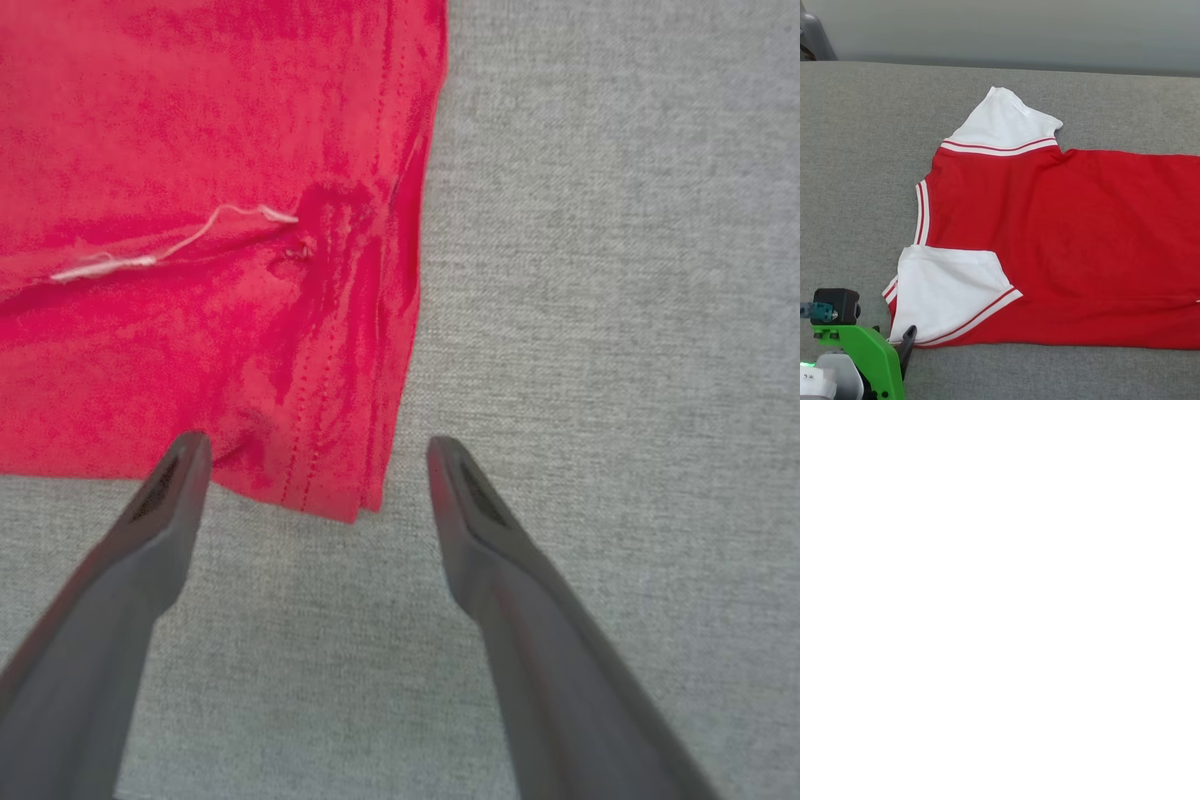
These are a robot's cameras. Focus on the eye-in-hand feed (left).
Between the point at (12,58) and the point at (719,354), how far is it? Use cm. 21.3 cm
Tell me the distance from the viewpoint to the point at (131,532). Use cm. 7.4 cm
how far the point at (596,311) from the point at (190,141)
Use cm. 11.6 cm
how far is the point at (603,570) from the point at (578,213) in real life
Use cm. 9.0 cm
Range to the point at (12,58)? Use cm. 14.2 cm
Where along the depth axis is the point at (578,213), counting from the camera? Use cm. 14.8 cm
